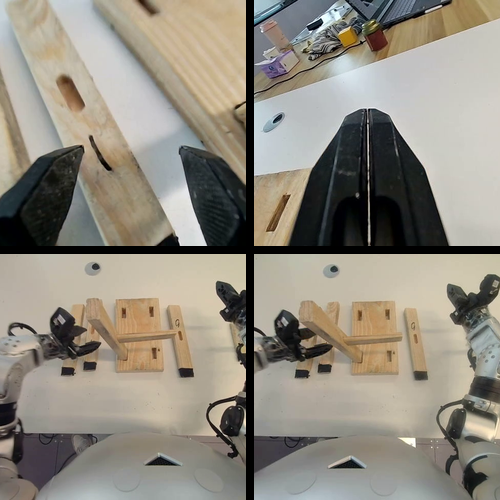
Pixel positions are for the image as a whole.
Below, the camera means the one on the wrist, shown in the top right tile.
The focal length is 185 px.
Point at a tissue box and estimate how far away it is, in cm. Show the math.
Pixel: (275, 65)
Opposite edges: (263, 71), (297, 58)
Size in the image = √((297 - 263)² + (71 - 58)²) = 36 px
Actual size ≈ 15.7 cm
Distance = focal length × actual size / size in the image = 185 × 15.7 / 36 = 80.7 cm
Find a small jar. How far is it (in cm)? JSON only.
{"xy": [374, 37], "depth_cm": 50.3}
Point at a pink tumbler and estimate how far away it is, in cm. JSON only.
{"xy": [276, 35], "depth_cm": 99.5}
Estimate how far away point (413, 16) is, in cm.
58.8
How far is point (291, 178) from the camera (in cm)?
24.9
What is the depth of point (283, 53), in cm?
80.8
